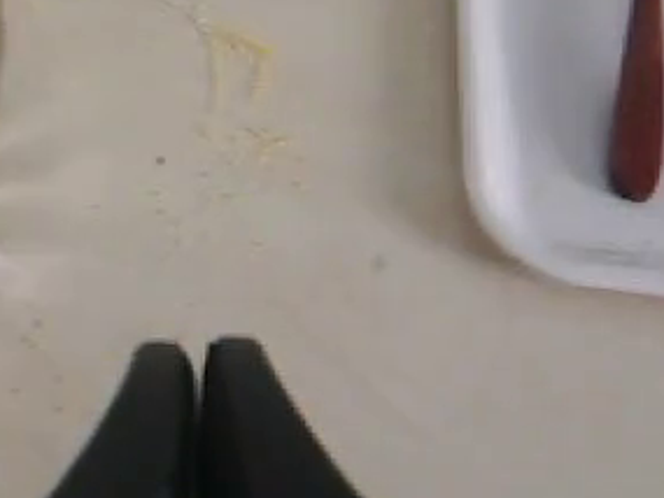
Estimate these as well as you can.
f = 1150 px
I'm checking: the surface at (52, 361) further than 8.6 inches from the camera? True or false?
true

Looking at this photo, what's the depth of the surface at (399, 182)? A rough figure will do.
about 15 inches

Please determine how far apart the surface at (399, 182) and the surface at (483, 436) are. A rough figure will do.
about 3 inches

